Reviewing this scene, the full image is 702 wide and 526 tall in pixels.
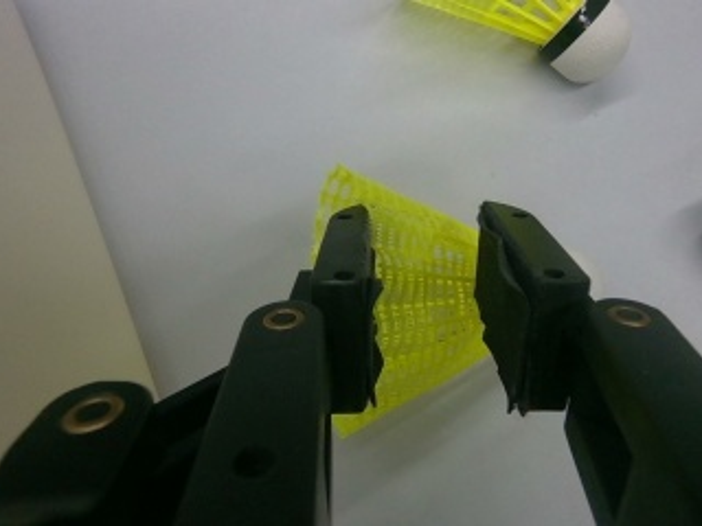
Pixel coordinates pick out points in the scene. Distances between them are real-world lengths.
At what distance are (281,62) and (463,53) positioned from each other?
0.069 metres

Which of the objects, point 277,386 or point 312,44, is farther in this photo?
point 312,44

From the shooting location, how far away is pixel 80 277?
0.161 metres

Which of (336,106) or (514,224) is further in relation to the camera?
(336,106)

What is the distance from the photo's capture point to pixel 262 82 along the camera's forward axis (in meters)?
0.180

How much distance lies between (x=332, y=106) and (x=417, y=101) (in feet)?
0.102

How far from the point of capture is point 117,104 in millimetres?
181

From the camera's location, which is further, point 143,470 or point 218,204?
point 218,204

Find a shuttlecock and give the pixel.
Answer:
(424, 286)

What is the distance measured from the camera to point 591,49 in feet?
0.492

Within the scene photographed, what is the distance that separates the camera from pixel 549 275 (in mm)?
80

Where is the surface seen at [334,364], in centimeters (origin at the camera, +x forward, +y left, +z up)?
(8.3, 0.3, -1.8)

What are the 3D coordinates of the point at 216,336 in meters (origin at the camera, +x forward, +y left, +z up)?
(0.152, 0.041, -0.023)

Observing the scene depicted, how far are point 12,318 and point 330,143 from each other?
0.380 ft

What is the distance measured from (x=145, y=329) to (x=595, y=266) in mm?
145

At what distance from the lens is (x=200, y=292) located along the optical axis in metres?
0.157

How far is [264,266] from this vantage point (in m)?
0.158

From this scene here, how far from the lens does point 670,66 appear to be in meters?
0.169
